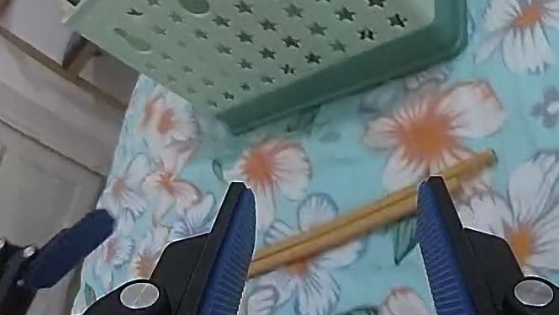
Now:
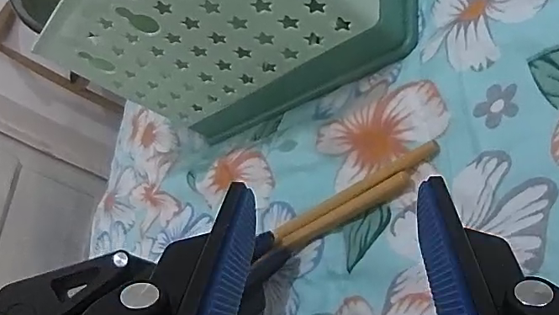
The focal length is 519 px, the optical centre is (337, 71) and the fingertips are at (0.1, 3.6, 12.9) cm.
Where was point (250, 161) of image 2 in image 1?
[286, 151]
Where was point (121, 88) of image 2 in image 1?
[153, 70]
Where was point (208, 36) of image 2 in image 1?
[258, 22]
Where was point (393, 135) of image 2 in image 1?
[447, 130]
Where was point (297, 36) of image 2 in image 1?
[351, 29]
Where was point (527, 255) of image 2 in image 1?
out of view
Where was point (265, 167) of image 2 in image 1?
[303, 158]
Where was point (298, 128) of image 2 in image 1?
[342, 120]
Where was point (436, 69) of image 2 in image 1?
[491, 70]
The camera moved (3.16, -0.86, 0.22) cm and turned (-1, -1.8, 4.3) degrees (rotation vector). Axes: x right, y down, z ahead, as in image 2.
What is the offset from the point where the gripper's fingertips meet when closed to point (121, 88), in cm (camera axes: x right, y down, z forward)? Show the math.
In image 1: (153, 70)
Lens distortion: too large to triangulate
Estimated depth ≈ 30.1 cm
Right of the camera ≈ -13.3 cm
Down from the camera ≈ 1.1 cm
Offset = (right, down, depth) - fingertips = (-13.3, 1.1, 30.1) - (0.1, 3.6, 12.9) = (-13.4, -2.5, 17.2) cm
Between the fingers? no
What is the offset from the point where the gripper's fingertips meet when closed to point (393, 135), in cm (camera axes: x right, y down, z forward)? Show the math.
In image 1: (447, 130)
Lens distortion: small
Without the rotation = (447, 130) rotated by (1, 1.8, -4.3) degrees = (468, 112)
Shift in x = 468 - 393 = 75 px
Pixels from centre = 468 - 337 = 131 px
Depth = (focal length × move right - pixels from centre × move ahead) / shift = (519 × 3.16 - 131 × 0.22) / 75 = (1640.04 - 28.82) / 75 = 1611.22 / 75 = 21.5 cm
Right of the camera = (x - centre x) × depth / focal length = (393 - 337) × 21.5 / 519 = 2.3 cm
Down from the camera = (y - centre y) × depth / focal length = (135 - 71) × 21.5 / 519 = 2.7 cm
Offset = (right, down, depth) - fingertips = (2.3, 2.7, 21.5) - (0.1, 3.6, 12.9) = (2.2, -0.9, 8.6) cm
Between the fingers? no
